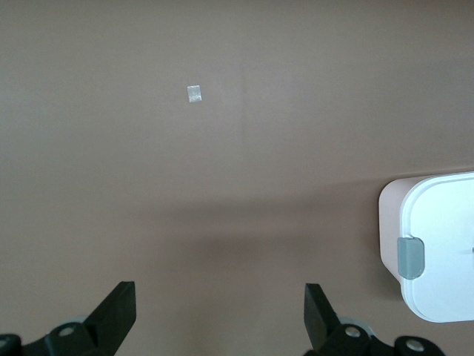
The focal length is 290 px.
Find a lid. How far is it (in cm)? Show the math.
Position in the image: (437, 213)
Edges: (436, 177), (436, 321)
Apparent size = 321 - 177 = 144 px
Real size ≈ 24.3 cm
Distance = focal length · real size / apparent size = 290 · 24.3 / 144 = 48.9 cm
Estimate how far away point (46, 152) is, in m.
0.576
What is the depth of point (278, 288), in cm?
61.7
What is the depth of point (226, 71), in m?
0.551
